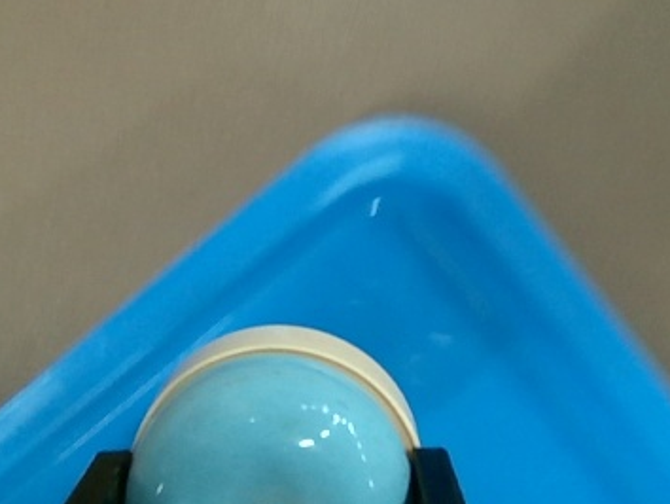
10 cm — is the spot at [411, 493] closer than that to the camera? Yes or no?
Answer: No
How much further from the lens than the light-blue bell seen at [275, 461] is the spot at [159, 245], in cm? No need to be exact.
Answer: 10
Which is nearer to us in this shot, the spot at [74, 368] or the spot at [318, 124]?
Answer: spot at [74, 368]
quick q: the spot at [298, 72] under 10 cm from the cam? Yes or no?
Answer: No
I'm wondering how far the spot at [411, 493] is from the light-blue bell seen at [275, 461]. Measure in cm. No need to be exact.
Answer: 3
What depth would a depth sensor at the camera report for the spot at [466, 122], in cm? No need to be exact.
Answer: 23
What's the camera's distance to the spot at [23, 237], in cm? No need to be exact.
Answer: 22
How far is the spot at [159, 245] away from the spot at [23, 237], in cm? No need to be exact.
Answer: 4
